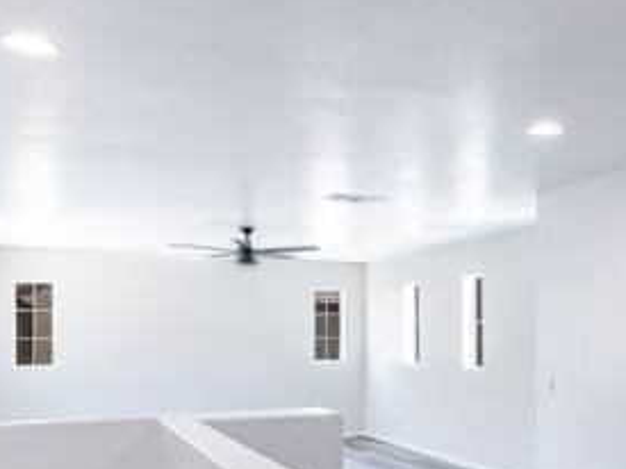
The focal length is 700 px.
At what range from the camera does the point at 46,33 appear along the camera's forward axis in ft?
8.57

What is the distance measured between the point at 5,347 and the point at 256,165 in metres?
6.03

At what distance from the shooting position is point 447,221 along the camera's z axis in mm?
6183

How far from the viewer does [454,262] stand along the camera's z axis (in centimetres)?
778

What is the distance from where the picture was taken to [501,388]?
669cm

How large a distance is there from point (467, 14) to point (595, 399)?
2.98 m

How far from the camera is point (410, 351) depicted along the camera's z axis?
8759 millimetres

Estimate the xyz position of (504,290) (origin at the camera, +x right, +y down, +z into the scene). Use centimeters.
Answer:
(192, 57, 674)

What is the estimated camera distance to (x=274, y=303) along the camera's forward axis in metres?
9.84

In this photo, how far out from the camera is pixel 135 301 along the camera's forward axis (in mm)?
9412

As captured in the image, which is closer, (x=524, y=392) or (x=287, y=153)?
(x=287, y=153)

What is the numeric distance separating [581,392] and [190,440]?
8.87 ft

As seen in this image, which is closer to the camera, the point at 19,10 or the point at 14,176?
the point at 19,10

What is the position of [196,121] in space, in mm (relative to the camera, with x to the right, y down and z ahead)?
(-484, -484, 3530)

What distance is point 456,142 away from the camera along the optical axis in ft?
11.9

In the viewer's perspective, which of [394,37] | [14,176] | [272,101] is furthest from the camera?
[14,176]

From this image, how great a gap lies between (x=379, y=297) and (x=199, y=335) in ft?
7.92

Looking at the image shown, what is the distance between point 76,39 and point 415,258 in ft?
21.4

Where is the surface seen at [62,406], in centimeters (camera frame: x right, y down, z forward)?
(-292, 217, 908)

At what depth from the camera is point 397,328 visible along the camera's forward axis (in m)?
9.08

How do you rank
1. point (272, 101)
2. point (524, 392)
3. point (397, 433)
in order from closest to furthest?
point (272, 101) → point (524, 392) → point (397, 433)

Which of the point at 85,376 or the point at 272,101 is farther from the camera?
the point at 85,376

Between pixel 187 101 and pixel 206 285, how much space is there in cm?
654
